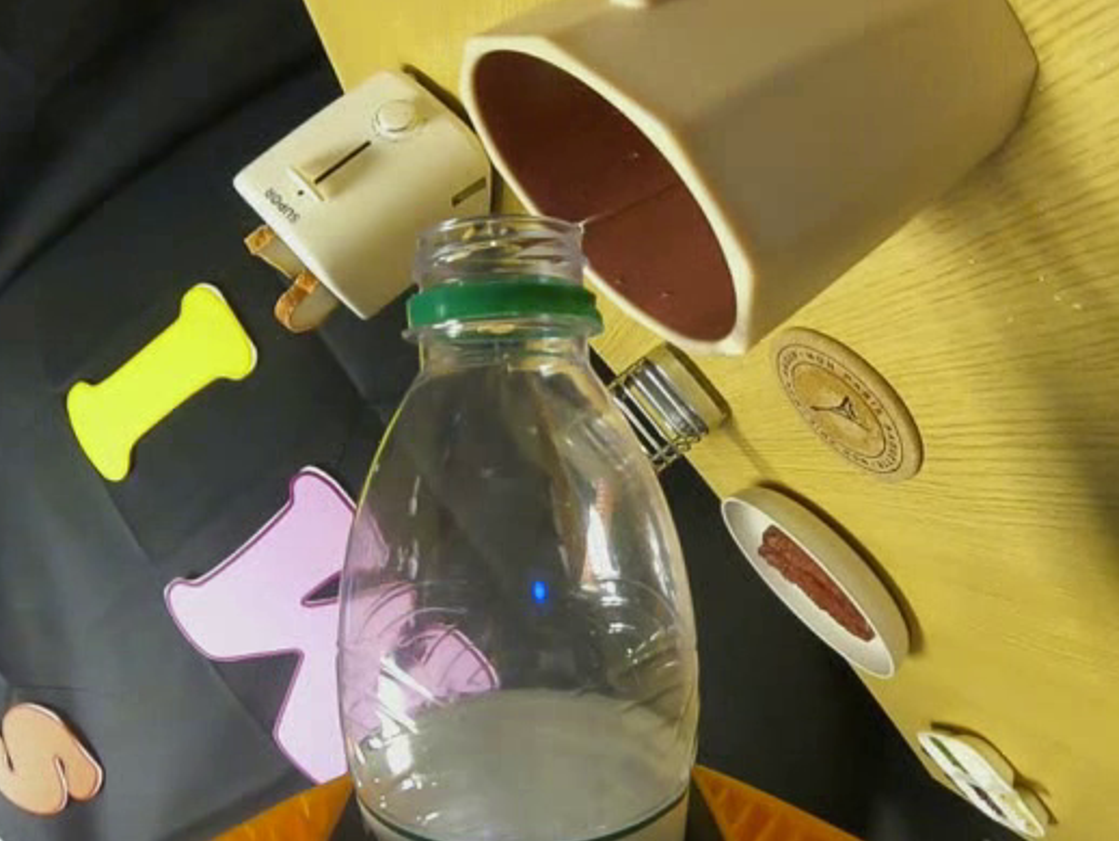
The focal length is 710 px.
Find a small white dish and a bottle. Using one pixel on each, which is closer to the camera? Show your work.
Small white dish: pixel (752, 506), depth ~ 51.4 cm
Bottle: pixel (513, 625), depth ~ 9.8 cm
Compare the depths: 9.8 < 51.4
Closer: bottle
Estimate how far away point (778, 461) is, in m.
0.489
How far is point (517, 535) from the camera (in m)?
0.100
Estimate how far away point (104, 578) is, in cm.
78.7
